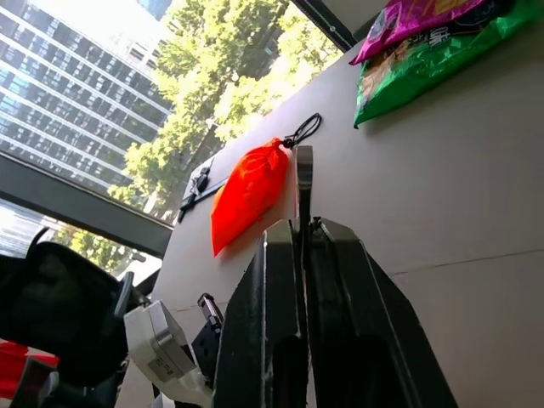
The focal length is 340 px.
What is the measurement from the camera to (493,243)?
23.8 cm

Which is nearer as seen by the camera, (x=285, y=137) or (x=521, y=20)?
(x=521, y=20)

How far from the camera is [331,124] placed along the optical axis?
0.504m

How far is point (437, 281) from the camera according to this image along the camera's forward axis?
0.259 m

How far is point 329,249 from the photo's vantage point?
76 mm

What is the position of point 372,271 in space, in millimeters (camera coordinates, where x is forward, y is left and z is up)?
(70, -21, -12)

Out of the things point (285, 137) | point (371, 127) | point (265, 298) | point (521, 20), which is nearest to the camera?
point (265, 298)

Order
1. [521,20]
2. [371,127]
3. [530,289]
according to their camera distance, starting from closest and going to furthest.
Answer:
1. [530,289]
2. [521,20]
3. [371,127]

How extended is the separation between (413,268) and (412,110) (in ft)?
0.627

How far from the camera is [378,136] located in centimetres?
40.0

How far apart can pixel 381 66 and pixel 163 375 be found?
1.320 ft

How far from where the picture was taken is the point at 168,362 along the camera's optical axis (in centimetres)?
22.1

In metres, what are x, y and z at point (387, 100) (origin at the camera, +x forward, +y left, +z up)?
(0.399, -0.140, 0.133)

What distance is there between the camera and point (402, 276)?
0.284 m

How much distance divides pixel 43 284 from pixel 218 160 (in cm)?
72.1

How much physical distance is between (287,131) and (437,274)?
40.7 centimetres

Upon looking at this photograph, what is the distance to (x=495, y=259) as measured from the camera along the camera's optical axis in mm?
233

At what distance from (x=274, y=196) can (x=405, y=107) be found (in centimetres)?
21.6

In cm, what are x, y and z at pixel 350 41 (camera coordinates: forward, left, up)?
(56.9, -13.9, 29.1)

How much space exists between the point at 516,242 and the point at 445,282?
0.176 ft

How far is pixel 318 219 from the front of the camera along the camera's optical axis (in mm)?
97

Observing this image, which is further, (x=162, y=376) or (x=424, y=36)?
(x=424, y=36)

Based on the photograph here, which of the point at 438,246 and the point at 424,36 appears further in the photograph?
the point at 424,36
